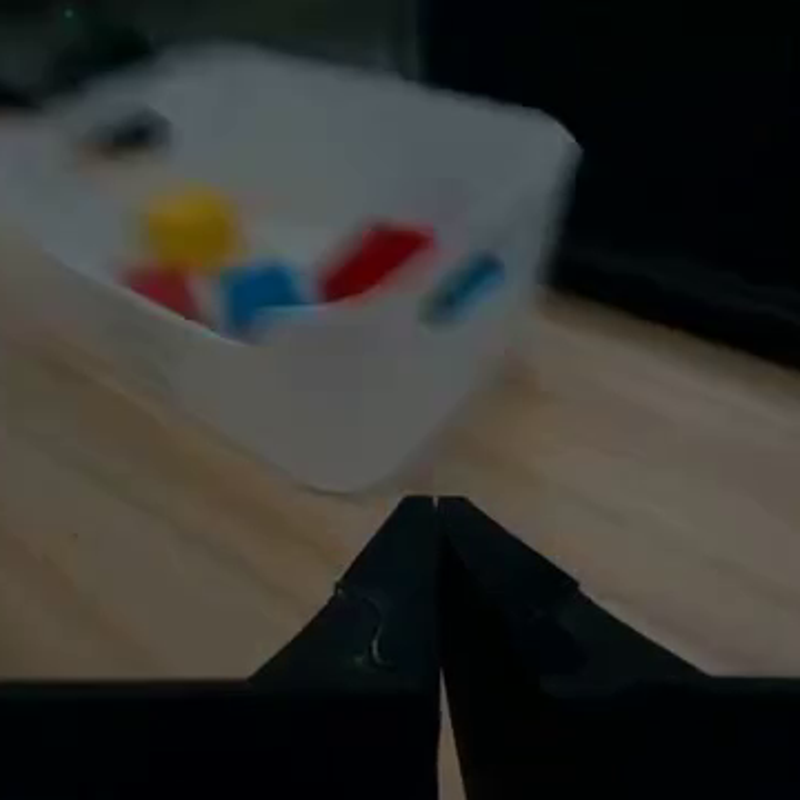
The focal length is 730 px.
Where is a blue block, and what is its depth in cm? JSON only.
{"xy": [261, 285], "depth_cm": 28.5}
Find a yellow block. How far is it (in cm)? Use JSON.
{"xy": [192, 218], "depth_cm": 32.9}
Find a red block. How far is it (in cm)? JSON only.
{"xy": [390, 245], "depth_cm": 30.0}
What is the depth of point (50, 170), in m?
0.293
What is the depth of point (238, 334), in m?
0.279
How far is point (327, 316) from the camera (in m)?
0.186
